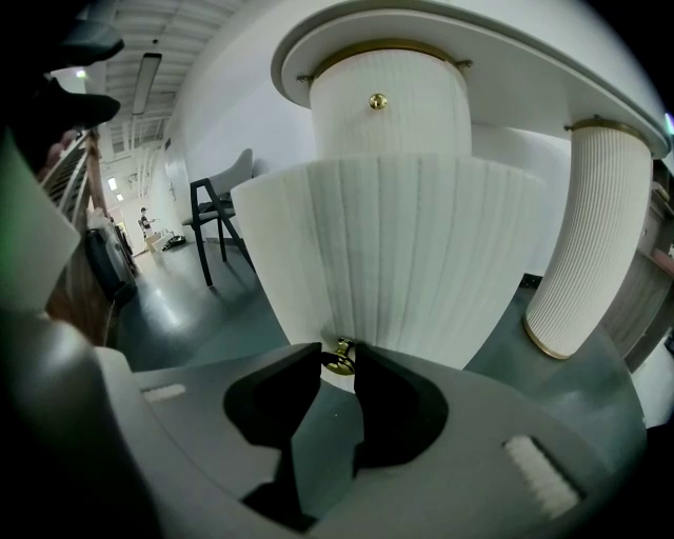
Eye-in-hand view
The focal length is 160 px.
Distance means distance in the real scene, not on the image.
Measured point to point, pixel <353, 296> and pixel <221, 259> are 155.0cm apart.
The distance between the lens and pixel <238, 168> is 72.4cm.
Measured point to point, pixel <341, 333> and pixel <362, 137> are 27.9cm apart.
In this image, the depth of pixel <433, 370> is roughly 6.2cm.
distance from pixel <238, 168> to pixel <212, 235> is roughly 149.2cm
Pixel <362, 137> is at a depth of 21.2cm.
